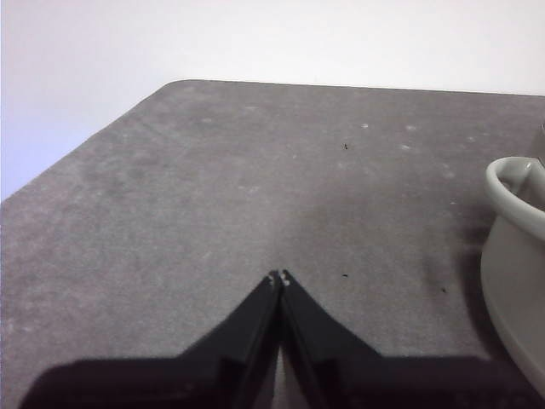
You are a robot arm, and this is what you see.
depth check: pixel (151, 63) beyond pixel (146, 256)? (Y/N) Y
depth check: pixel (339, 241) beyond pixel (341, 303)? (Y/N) Y
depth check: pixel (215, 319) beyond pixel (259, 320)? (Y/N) Y
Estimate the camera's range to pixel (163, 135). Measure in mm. 529 mm
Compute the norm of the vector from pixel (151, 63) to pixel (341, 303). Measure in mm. 646 mm
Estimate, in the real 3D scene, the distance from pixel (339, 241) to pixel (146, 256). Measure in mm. 162 mm
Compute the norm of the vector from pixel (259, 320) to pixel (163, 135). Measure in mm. 476 mm
